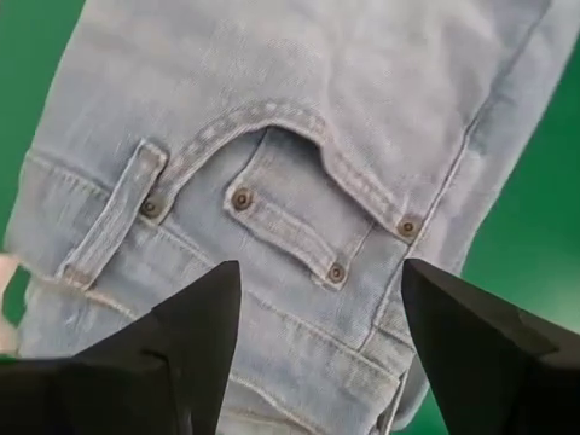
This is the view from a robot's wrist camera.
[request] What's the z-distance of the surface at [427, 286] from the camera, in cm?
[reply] Estimated at 9.3 cm.
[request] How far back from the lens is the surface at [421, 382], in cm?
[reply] The camera is 18.6 cm from the surface at [421, 382].
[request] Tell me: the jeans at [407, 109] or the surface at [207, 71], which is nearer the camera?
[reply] The surface at [207, 71], it seems.
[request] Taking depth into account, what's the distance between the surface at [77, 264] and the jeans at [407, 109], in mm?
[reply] approx 163 mm
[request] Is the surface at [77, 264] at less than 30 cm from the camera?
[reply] Yes.
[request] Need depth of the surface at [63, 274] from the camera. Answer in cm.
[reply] Close to 14.3 cm.
